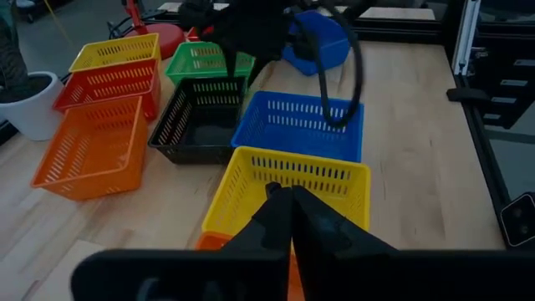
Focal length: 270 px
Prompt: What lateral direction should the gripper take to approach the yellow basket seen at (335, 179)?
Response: Right.

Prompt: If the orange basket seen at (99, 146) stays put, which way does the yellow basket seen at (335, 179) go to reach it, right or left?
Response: Left.

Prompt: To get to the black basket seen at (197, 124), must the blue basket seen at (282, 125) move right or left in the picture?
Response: Left.

